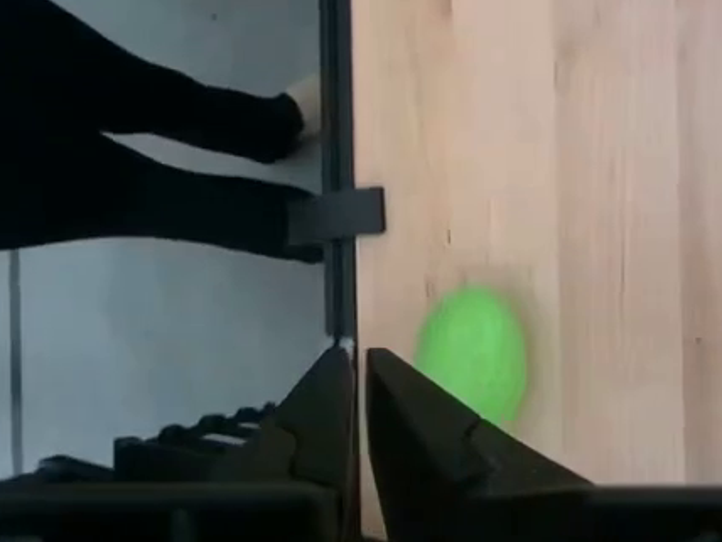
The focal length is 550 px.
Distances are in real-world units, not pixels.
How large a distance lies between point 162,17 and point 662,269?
1654 mm

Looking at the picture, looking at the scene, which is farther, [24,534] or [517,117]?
[517,117]

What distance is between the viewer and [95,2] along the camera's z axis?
167.6 cm

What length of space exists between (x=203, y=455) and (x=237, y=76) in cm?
123.5

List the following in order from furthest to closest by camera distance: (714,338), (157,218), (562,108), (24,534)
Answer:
(157,218)
(562,108)
(714,338)
(24,534)

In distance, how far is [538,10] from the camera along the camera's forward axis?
25.1 cm

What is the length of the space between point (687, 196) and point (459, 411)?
0.191 m

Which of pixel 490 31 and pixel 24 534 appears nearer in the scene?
pixel 24 534

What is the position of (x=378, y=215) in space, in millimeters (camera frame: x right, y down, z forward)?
(8, -28, 279)

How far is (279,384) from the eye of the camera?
1.288m

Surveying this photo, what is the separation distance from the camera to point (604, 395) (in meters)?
0.238

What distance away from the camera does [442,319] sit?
23.8cm

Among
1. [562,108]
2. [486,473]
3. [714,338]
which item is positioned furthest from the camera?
[562,108]

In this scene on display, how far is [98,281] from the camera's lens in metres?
1.575

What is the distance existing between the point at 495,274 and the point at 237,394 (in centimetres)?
118.6

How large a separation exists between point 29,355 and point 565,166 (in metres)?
1.947

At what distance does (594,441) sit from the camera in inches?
9.44

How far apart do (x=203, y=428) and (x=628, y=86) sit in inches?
15.02

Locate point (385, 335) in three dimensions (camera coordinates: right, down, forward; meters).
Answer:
(0.012, 0.033, 0.283)

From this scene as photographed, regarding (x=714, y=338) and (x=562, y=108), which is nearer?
(x=714, y=338)

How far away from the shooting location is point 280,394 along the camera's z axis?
1.285 meters

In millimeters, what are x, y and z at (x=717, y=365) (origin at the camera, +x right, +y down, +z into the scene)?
(135, 36, 221)

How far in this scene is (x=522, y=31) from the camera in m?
0.254
